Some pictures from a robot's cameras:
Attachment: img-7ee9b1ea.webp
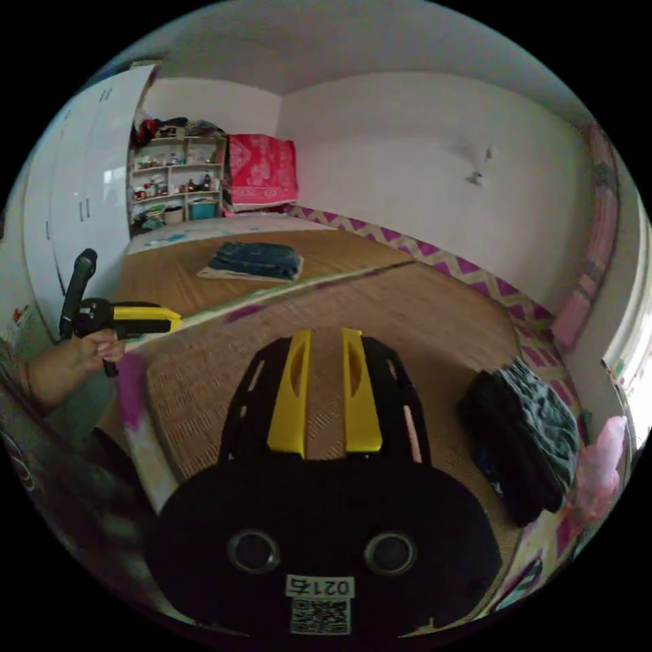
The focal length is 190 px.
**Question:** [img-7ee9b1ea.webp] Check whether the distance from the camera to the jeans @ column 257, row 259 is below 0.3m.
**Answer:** no

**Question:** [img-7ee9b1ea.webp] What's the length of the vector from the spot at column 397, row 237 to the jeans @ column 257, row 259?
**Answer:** 1.42m

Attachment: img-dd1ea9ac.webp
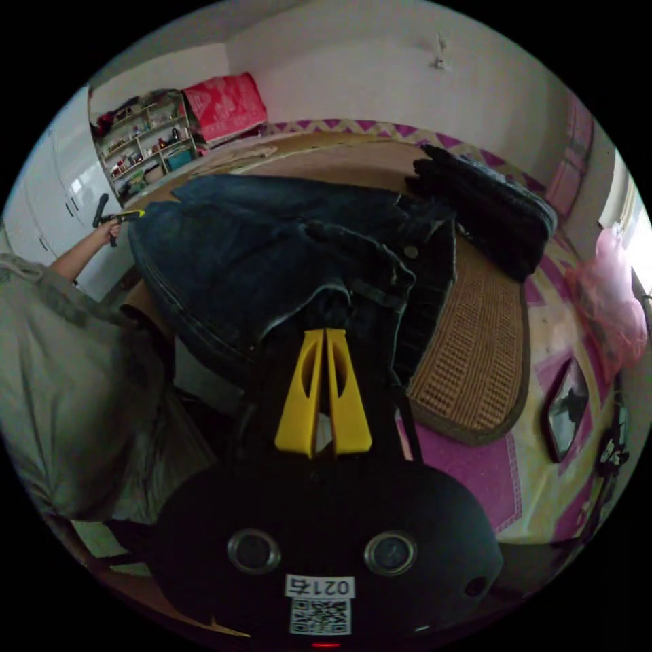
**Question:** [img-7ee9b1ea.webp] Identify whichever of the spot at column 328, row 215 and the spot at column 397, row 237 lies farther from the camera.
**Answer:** the spot at column 328, row 215

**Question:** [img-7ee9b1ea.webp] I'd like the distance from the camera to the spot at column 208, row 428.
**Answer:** 0.26m

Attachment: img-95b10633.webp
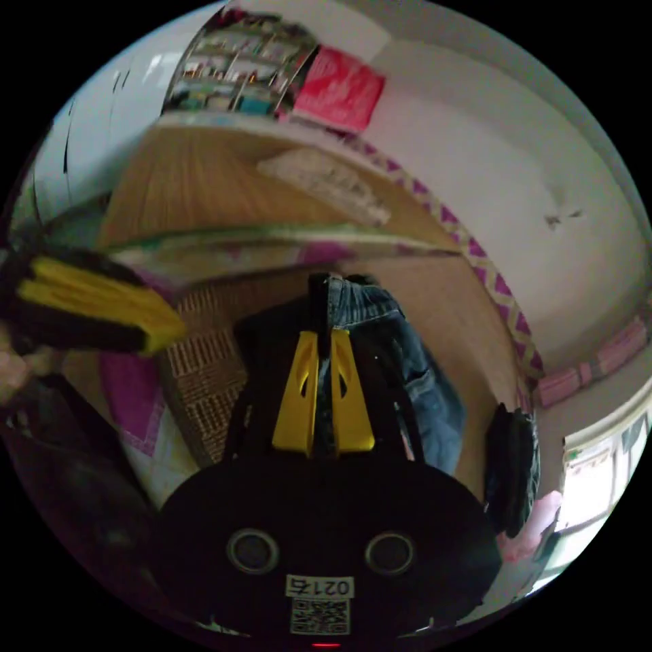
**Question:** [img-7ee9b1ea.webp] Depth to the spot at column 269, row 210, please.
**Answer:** 2.08m

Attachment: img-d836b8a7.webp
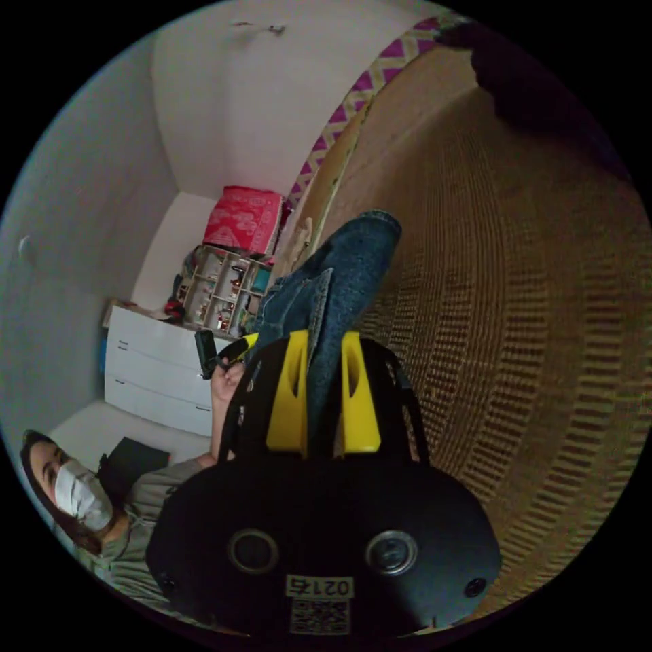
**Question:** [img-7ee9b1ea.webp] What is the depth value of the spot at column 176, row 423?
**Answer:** 0.25m

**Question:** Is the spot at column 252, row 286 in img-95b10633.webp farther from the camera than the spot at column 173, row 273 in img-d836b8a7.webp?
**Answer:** no

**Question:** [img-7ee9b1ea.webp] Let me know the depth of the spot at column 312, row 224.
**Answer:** 1.90m

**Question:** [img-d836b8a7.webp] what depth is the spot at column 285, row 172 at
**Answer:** 1.68m

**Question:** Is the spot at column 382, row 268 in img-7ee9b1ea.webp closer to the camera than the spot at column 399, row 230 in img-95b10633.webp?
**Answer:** no

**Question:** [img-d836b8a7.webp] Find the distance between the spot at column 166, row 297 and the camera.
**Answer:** 2.09m

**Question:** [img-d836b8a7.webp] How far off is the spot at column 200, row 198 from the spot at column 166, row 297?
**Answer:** 1.50m

